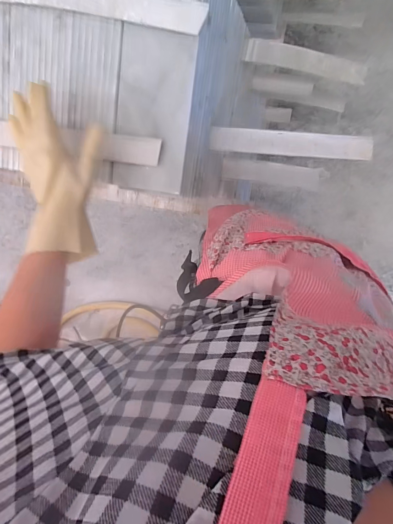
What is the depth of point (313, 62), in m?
0.563
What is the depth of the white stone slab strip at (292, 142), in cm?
49.8
